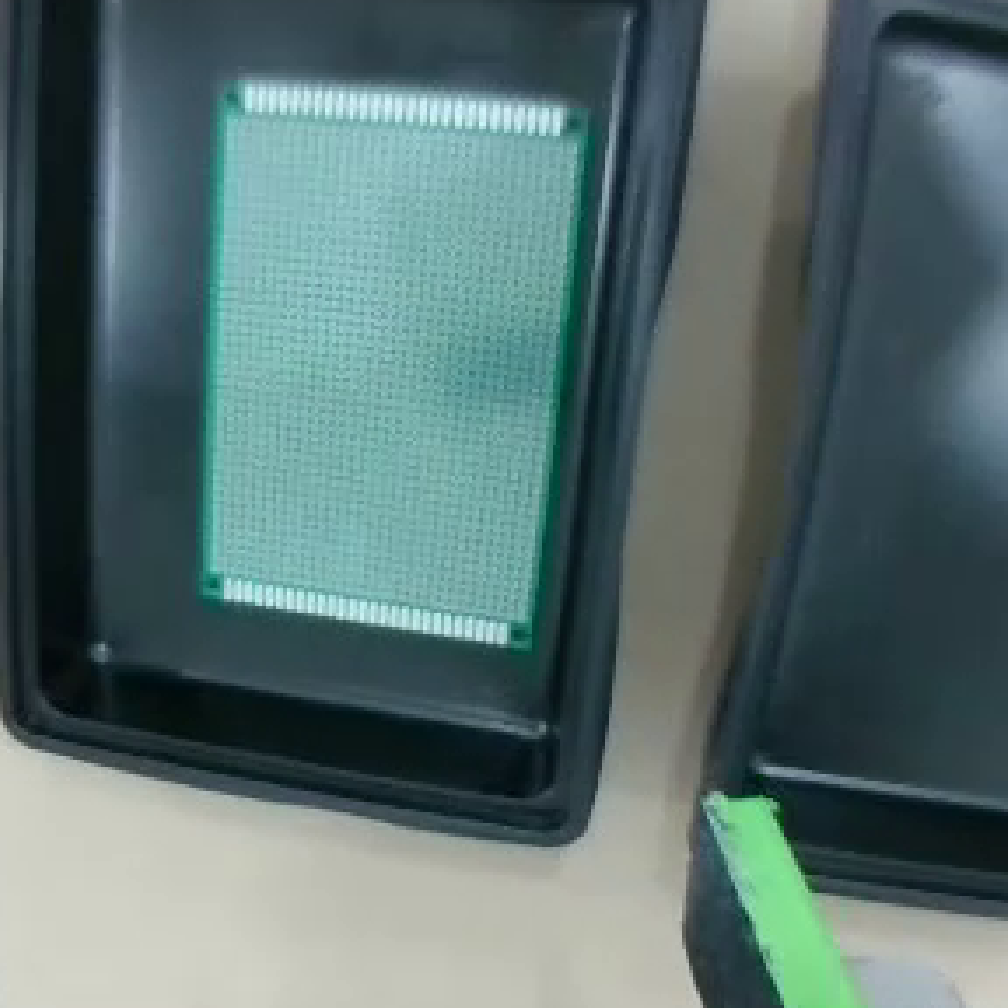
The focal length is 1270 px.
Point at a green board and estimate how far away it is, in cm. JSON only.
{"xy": [397, 229], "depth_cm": 26.2}
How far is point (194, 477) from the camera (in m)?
0.290
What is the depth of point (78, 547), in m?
0.293
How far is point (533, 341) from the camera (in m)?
0.264
